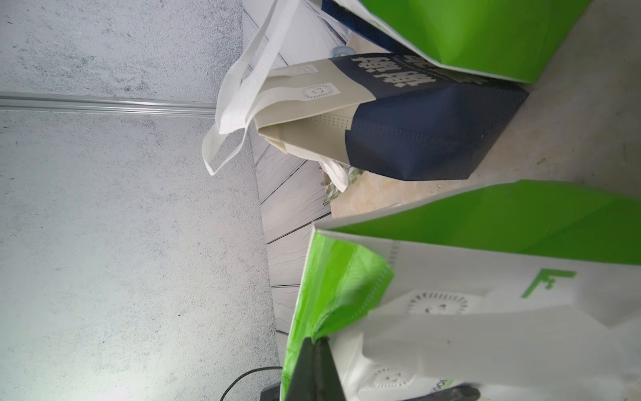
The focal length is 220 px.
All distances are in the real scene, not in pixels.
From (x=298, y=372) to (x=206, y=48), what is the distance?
2.176 feet

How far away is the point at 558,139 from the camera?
0.209m

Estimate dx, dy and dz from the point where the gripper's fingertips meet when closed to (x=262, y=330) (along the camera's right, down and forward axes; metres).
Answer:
(-0.159, 0.272, 0.568)

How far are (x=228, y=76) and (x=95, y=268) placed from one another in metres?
0.641

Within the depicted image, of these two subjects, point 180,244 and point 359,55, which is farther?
point 180,244

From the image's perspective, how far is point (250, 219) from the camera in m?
0.705

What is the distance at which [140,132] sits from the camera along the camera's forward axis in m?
0.645

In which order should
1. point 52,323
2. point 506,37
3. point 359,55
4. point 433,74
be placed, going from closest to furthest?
1. point 506,37
2. point 433,74
3. point 359,55
4. point 52,323

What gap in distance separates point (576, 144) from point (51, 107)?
1.000 m

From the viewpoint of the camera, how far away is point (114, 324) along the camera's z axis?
55.2cm

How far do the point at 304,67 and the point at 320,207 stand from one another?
1.808ft

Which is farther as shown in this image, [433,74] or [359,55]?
[359,55]

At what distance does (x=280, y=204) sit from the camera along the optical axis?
2.386 feet

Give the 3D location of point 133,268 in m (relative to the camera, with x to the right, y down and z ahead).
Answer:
(-0.477, 0.135, 0.585)

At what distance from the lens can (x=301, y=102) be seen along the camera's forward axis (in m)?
0.178

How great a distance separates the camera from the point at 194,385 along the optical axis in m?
0.586

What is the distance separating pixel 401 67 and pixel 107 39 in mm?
616

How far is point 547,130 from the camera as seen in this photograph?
0.214 m

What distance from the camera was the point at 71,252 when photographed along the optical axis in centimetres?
54.9

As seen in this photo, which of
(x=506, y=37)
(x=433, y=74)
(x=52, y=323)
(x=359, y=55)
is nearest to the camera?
(x=506, y=37)

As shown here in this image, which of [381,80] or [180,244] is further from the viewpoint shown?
[180,244]

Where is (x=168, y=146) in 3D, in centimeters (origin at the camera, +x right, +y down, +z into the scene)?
(-43.9, -18.3, 66.3)

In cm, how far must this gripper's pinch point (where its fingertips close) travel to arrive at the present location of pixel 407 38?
18.9

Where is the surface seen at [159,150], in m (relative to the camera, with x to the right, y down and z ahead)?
(-0.458, -0.169, 0.653)

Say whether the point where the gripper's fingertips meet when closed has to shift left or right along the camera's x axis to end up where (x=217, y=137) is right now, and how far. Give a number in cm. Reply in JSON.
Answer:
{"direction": "left", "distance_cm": 9.9}

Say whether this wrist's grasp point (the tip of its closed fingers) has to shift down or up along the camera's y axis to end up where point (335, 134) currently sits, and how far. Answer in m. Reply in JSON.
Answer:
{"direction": "up", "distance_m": 0.121}

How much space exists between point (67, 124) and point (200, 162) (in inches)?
12.76
